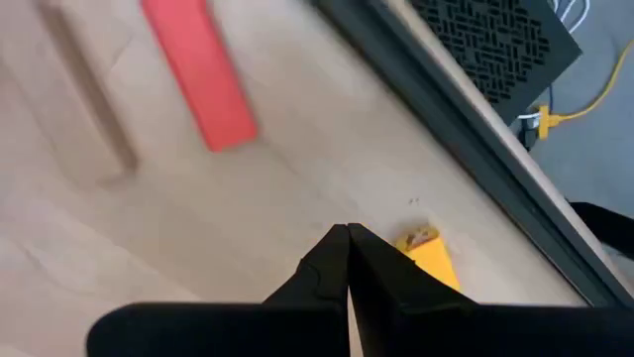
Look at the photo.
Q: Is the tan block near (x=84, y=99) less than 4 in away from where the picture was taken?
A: no
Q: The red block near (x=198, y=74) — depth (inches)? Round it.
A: 5 in, roughly.
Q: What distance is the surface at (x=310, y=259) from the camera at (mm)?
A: Somewhere near 76 mm.
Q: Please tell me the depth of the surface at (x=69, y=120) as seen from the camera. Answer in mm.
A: Around 141 mm.
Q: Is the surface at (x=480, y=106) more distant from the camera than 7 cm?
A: yes
